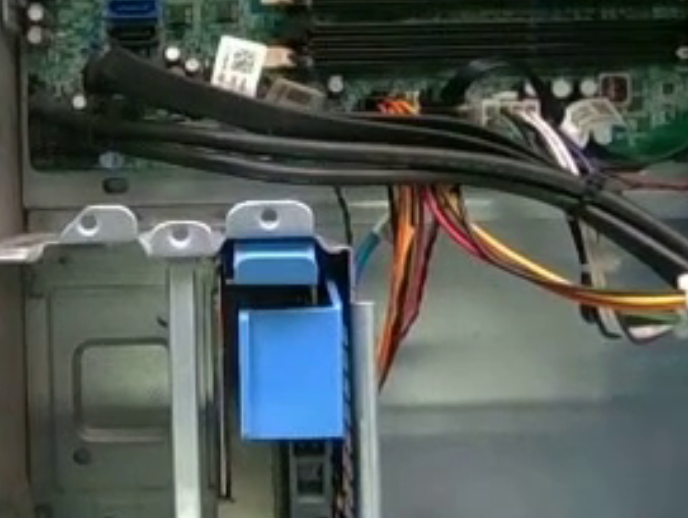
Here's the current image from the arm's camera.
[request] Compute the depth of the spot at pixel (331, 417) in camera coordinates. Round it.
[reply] 0.20 metres or so.
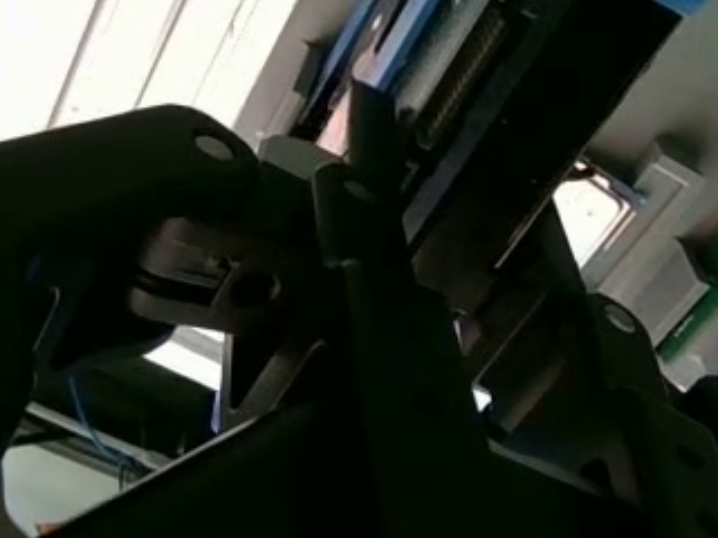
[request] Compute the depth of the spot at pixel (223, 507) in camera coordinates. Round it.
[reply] 0.07 metres or so.
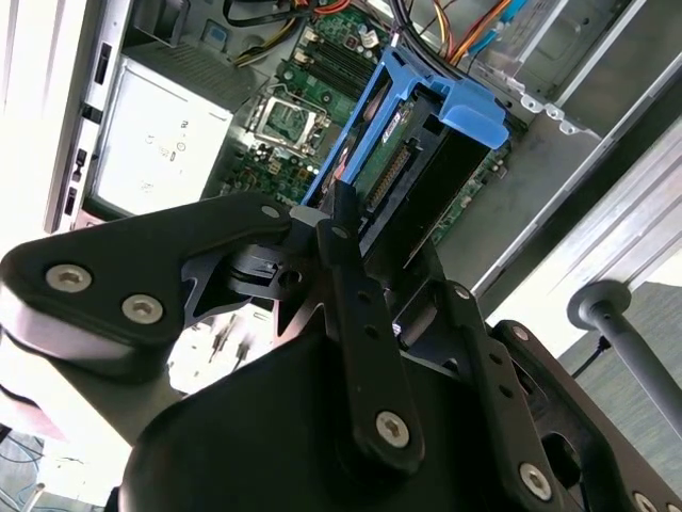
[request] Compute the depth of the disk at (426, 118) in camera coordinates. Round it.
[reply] 0.13 metres or so.
